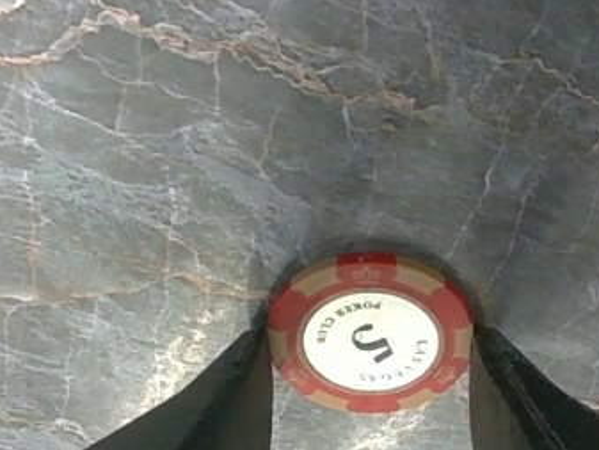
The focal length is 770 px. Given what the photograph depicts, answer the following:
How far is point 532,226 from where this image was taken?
0.430ft

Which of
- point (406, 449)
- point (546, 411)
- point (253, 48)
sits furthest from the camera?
point (406, 449)

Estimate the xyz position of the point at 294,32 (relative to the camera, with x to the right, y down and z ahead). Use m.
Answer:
(0.000, -0.028, 0.116)

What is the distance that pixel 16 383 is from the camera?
0.165m

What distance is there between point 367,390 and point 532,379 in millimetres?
46

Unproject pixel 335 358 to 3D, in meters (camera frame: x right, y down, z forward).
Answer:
(0.007, 0.025, 0.145)

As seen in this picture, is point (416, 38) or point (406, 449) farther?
point (406, 449)

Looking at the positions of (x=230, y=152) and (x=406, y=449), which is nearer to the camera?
(x=230, y=152)

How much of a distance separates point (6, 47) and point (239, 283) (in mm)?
55

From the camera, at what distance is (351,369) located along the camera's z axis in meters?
0.146

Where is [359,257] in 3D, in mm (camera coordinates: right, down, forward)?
(11, 6, 137)

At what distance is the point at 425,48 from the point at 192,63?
3.5cm

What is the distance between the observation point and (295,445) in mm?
170

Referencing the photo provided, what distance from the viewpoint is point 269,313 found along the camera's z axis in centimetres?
14.5

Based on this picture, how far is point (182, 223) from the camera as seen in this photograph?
138 mm

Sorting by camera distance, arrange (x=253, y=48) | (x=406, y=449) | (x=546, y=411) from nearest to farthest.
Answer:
(x=546, y=411)
(x=253, y=48)
(x=406, y=449)

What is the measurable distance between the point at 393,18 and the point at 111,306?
7.7 centimetres

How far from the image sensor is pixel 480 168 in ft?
0.411

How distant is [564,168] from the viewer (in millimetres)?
124

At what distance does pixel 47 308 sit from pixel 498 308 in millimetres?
86

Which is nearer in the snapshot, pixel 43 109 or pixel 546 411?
pixel 546 411

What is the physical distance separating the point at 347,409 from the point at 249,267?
0.037 meters

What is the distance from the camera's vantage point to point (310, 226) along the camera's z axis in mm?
135
